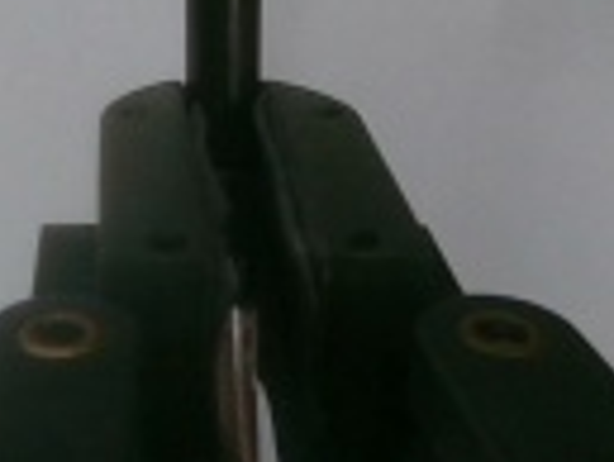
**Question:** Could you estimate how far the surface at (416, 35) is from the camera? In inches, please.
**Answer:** Close to 10.1 in.

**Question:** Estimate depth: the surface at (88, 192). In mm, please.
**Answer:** That's 214 mm.

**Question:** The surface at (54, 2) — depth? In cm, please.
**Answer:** Its depth is about 22.6 cm.

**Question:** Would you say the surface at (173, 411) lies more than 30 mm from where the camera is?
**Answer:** Yep

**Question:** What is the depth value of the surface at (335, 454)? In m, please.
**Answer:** 0.082 m from the camera.

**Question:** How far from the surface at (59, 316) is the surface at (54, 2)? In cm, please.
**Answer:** About 17.0 cm.

